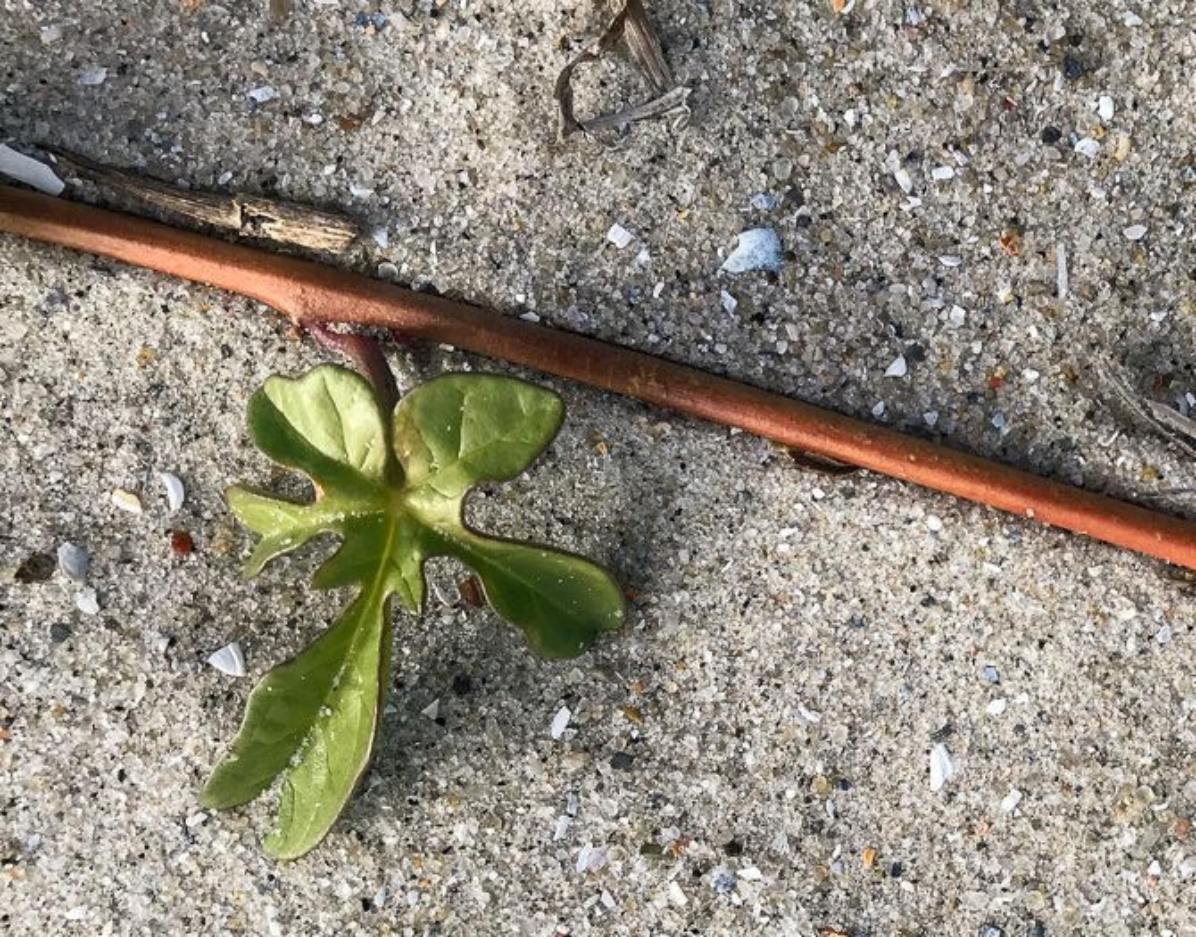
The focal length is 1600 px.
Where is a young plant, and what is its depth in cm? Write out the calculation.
Pixel: (384, 559)
Endpoints: (266, 848), (473, 377)
Span in pixels = √((473 - 266)² + (848 - 377)²) = 514 px
True span ≈ 3.3 cm
Depth = focal length × true span / span in pixels = 1600 × 3.3 / 514 = 10.3 cm
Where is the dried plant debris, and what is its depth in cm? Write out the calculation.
Pixel: (225, 206)
Endpoints: (50, 149), (354, 238)
Span in pixels = √((354 - 50)² + (238 - 149)²) = 317 px
True span ≈ 2.2 cm
Depth = focal length × true span / span in pixels = 1600 × 2.2 / 317 = 11.1 cm
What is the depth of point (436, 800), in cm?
11.3
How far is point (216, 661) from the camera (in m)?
0.11
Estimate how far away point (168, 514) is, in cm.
11.2
